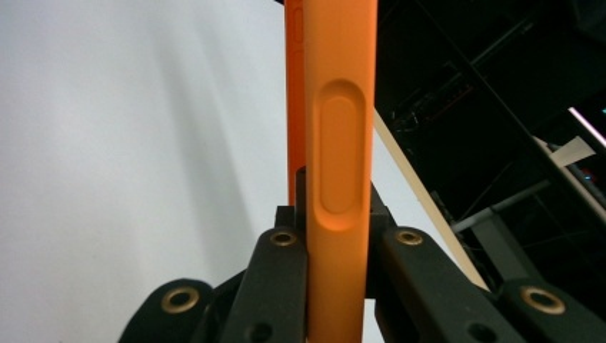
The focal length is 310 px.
(1) Estimate how far from the lens the point at 440,105 is. In centimeters, please.
Solution: Around 195.2 cm.
(2) Of the point at 348,177 and the point at 600,95, which has the smaller depth?
Solution: The point at 348,177 is the nearer one.
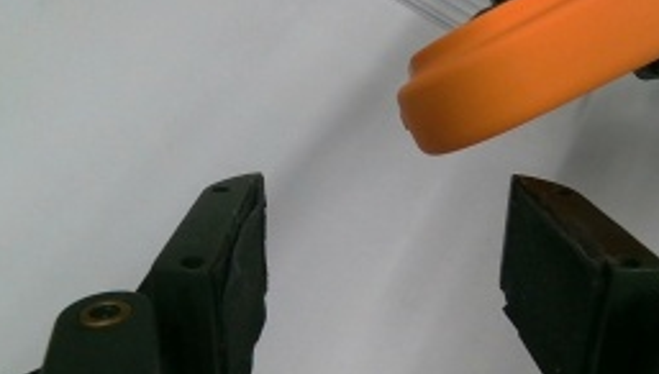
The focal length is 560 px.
(3) Estimate how far from the lens the point at 278,93 is. In centimeters, please.
Solution: Around 30.3 cm.
(4) Of the point at 367,29 and the point at 465,283, which has the smaller depth?
Solution: The point at 465,283 is the nearer one.
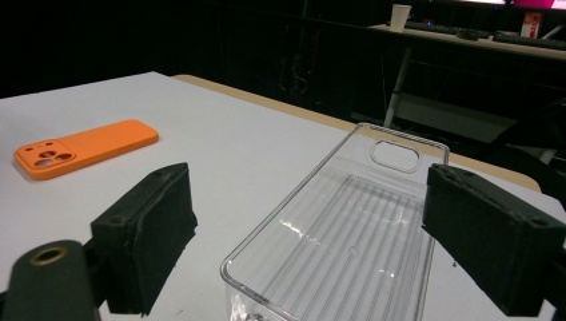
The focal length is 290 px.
(5) Estimate how far from the lens the point at 326,68 is. In centimeters, please.
Solution: Around 201.7 cm.
(6) Of the point at 479,111 and the point at 382,232, which has the smaller depth?
Solution: The point at 382,232 is the nearer one.
